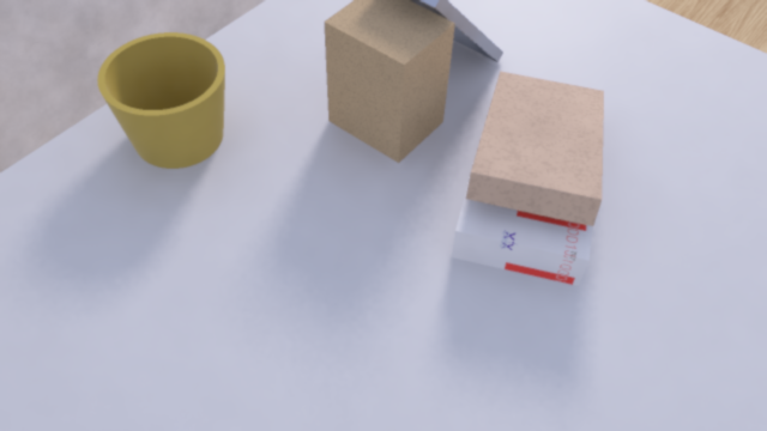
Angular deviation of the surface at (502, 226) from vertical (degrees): 90
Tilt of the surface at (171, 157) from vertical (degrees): 10
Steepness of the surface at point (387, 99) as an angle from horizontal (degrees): 90
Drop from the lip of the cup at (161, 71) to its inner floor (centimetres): 6.1
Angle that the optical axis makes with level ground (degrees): 52
